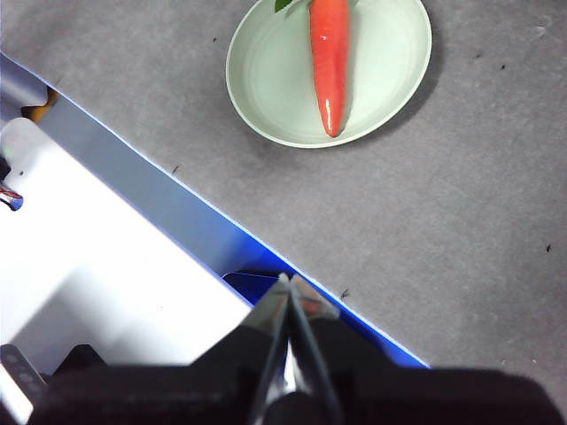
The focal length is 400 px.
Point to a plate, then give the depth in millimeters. (274,80), 416 millimetres
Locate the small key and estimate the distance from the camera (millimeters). no small key visible
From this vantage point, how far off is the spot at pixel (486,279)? 315 millimetres
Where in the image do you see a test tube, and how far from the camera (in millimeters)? test tube not visible
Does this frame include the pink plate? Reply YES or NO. NO
